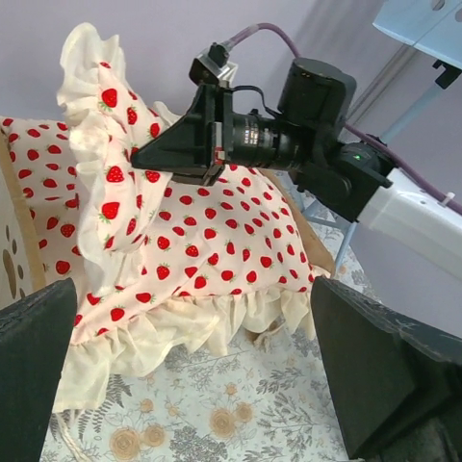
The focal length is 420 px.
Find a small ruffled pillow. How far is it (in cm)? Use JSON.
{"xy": [113, 122], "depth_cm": 37.9}
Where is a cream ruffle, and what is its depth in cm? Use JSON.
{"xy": [197, 322], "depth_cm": 50.2}
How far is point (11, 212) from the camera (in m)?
0.369
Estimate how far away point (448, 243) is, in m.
0.399
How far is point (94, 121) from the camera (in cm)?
35.8
